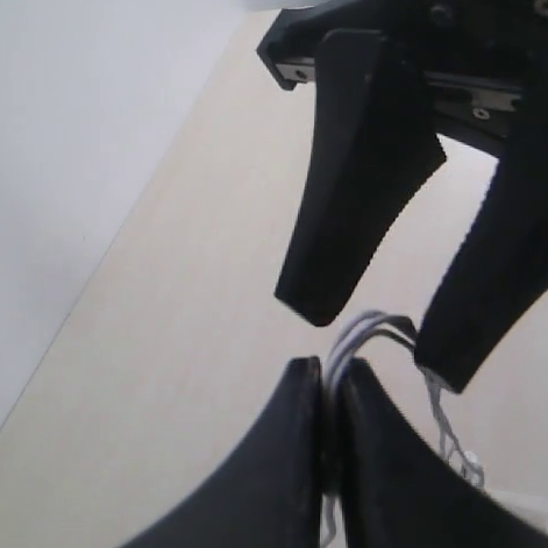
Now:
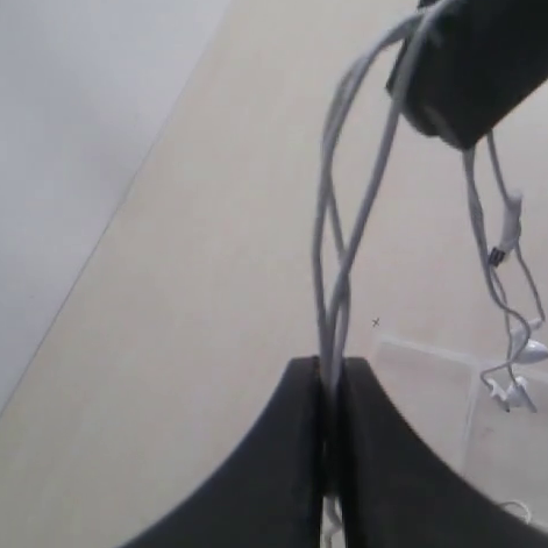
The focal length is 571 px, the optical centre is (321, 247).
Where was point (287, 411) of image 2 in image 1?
on the gripper
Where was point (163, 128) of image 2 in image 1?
[111, 245]
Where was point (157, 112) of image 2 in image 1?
[106, 230]
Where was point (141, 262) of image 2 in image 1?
[82, 384]
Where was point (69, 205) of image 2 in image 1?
[8, 327]
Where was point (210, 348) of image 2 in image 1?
[152, 476]
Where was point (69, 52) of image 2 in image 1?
[18, 177]
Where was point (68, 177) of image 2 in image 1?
[9, 298]
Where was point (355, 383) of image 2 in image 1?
on the gripper
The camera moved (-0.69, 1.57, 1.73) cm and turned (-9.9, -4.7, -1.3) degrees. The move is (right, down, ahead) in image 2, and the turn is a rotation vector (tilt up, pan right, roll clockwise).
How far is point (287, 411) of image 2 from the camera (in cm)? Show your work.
Same point in image 1: it moves with the camera, so can't triangulate
Depth by eye ≈ 9.2 cm
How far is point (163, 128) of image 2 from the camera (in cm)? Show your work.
Same point in image 1: (111, 245)
Lens distortion: small
Corrected for the turn = (111, 245) rotated by (9.9, 4.7, 1.3) degrees = (161, 142)
Parallax in y = 142 - 128 = 14 px
Pixels from centre = 142 - 247 = -105 px
Depth = (focal length · move down - pixels from centre · move ahead) / parallax = (571 · 1.57 - (-105) · 1.73) / 14 = (896.47 - (-181.65)) / 14 = 1078.12 / 14 = 77.0 cm
